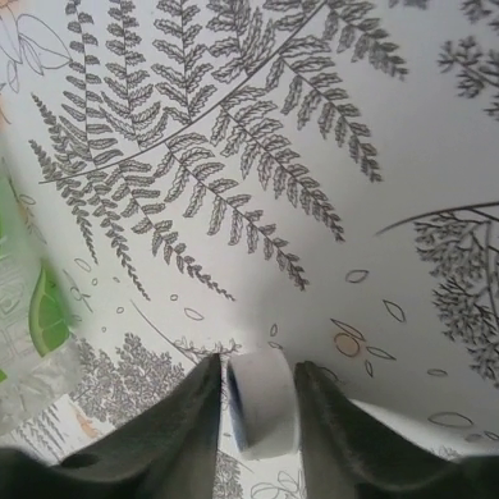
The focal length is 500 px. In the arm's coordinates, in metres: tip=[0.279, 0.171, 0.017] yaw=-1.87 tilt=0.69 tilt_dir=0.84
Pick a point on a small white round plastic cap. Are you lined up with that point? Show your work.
Small white round plastic cap: at (264, 397)
Going straight down, the gripper lands at: (270, 360)
Error right in the picture ~ 0.011 m
Error up in the picture ~ 0.003 m
Picture right, in the arm's axes = (cos(yaw), sin(yaw)) = (cos(-1.87), sin(-1.87)) = (-0.295, -0.956)
Picture up, in the arm's axes = (-sin(yaw), cos(yaw)) = (0.956, -0.295)
Move = error right * picture right + error up * picture up = 0.011 * (-0.295, -0.956) + 0.003 * (0.956, -0.295) = (0.000, -0.011) m
Goal = tip + move = (0.279, 0.171) + (0.000, -0.011) = (0.279, 0.160) m
Length of the move = sqrt(0.000**2 + (-0.011)**2) = 0.011 m
Lined up (within 0.02 m)? 0.011 < 0.02, so yes
